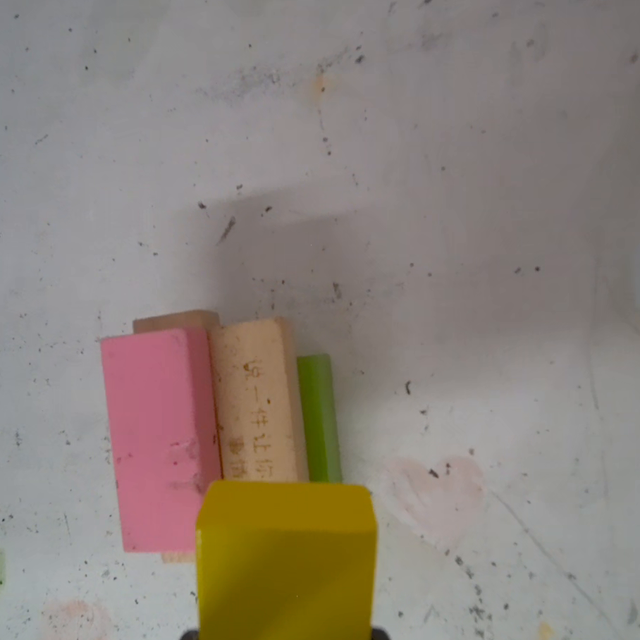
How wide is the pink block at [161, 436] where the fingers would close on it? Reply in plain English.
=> It measures about 0.031 metres.
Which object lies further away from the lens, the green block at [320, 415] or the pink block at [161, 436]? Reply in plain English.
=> The green block is the more distant one.
